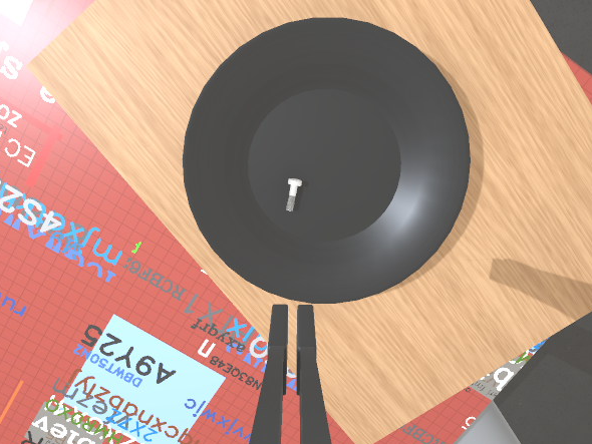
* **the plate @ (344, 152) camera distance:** 29.1cm
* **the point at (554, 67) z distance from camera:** 27.6cm
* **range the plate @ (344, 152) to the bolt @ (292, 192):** 4.6cm
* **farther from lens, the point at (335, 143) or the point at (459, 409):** the point at (459, 409)
